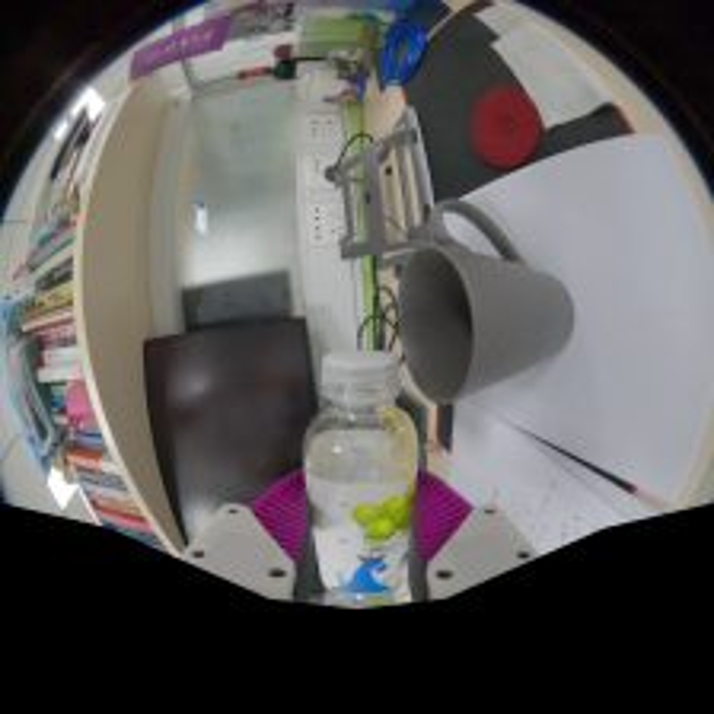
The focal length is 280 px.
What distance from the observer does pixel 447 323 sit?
18.1cm

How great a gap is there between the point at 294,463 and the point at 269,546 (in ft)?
1.312

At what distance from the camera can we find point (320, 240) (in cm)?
49.0

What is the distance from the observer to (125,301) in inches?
13.22

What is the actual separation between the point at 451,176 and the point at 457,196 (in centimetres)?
2.6

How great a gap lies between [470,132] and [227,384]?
1.605 ft

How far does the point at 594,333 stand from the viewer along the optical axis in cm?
12.6

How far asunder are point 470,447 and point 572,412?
15.2cm

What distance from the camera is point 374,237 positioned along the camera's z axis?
37.6cm

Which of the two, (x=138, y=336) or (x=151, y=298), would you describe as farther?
(x=151, y=298)

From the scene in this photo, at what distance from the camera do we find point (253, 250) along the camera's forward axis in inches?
19.23

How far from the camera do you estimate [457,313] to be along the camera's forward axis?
7.13 inches

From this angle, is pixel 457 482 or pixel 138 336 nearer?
pixel 457 482

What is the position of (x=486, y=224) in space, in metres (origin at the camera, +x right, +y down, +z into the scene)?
(0.079, -0.081, 0.146)

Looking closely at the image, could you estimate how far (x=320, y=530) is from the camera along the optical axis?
108 mm

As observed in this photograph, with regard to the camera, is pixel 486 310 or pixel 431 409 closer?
pixel 486 310

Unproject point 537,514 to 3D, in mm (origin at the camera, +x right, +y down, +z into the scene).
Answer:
(157, 140, 175)
